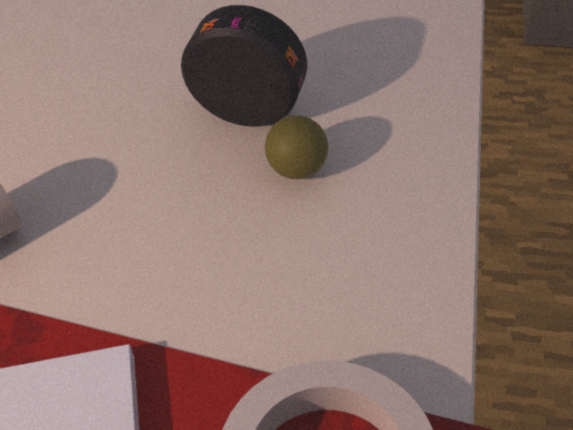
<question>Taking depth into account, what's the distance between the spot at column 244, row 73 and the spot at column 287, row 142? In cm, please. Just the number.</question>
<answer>6.4</answer>
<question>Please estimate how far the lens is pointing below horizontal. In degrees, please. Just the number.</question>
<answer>48</answer>
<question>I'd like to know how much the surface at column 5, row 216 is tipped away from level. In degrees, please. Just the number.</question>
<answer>83</answer>
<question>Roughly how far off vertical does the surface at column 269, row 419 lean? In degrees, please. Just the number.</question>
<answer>0</answer>
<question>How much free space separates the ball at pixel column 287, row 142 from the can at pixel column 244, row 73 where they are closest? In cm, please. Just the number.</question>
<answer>1.5</answer>
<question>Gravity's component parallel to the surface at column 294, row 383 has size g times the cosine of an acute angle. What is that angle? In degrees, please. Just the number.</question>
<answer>90</answer>
